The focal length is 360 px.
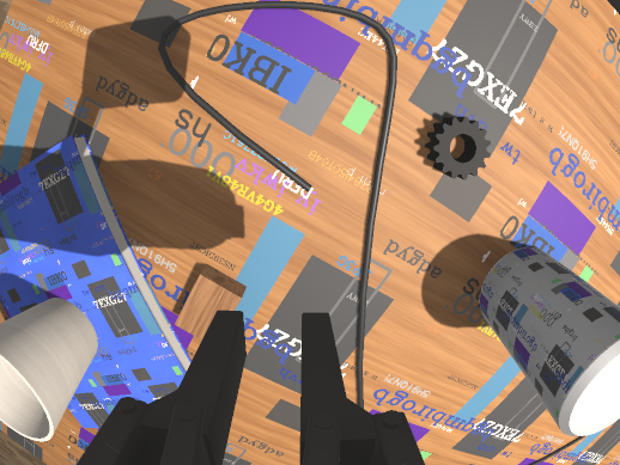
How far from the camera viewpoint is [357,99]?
0.20 meters

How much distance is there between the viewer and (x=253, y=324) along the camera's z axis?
9.85 inches

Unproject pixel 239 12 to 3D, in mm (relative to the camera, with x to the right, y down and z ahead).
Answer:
(-41, -131, 186)

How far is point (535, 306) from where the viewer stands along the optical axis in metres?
0.17

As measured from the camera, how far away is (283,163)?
214mm

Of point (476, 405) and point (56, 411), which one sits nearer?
point (56, 411)

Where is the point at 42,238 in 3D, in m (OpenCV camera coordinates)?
(-0.198, 0.006, 0.219)

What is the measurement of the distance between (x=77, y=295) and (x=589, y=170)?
1.278 ft

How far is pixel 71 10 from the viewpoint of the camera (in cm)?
18.2

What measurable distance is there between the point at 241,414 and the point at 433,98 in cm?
28.1

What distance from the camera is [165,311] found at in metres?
0.25

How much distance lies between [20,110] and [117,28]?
0.10 metres

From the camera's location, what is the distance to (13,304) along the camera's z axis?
0.24 m

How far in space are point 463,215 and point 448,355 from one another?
0.11 meters

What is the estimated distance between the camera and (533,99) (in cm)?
19.5
